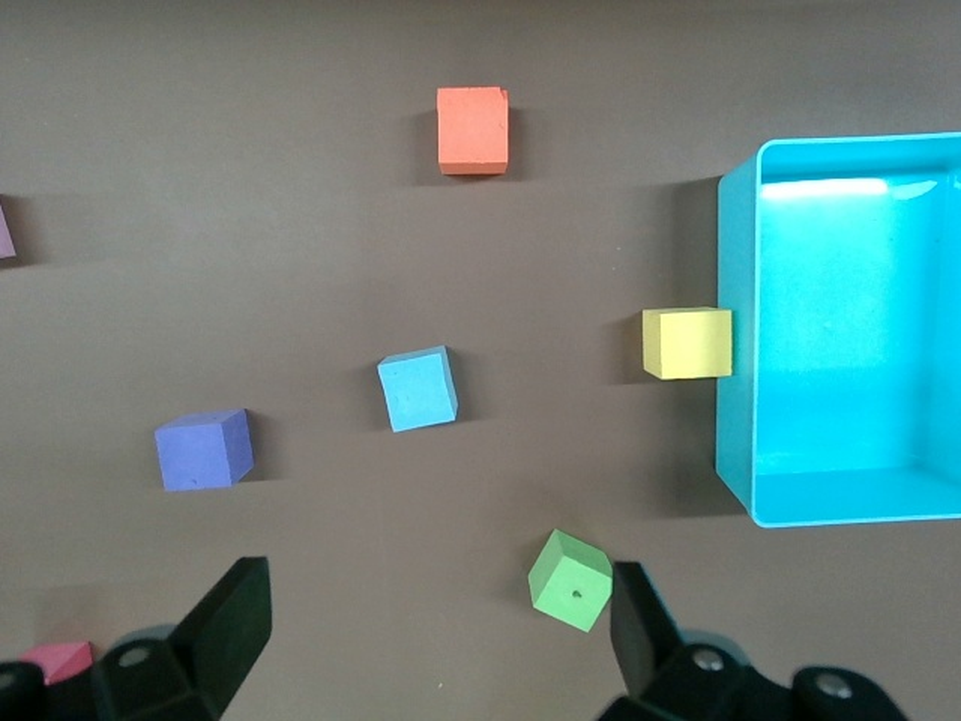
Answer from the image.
Q: Can I get the width of the blue block at (415, 379) in millimeters?
A: About 60 millimeters.
Q: what is distance between the resting block at (572, 574) and the blue block at (415, 379)
I need it in millimeters.
A: About 236 millimeters.
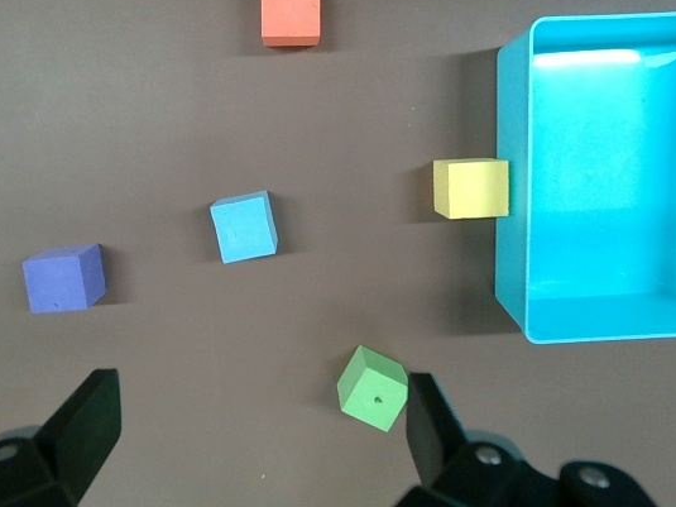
Q: what is distance between the blue block at (241, 219) and the resting block at (374, 383)
I need it in millimeters.
A: About 236 millimeters.
